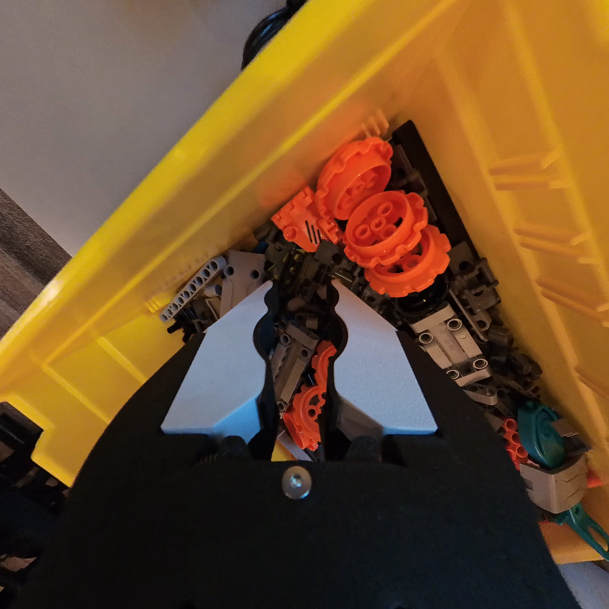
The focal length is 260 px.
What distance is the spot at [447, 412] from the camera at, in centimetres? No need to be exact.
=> I'd say 7 cm.
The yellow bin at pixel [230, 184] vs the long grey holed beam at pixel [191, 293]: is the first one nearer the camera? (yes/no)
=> Yes
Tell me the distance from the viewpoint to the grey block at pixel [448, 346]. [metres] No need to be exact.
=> That's 0.15 m.
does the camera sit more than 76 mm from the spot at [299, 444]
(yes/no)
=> Yes
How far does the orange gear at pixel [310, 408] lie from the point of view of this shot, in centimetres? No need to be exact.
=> That's 17 cm.
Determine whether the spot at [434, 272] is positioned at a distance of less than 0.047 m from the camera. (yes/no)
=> No
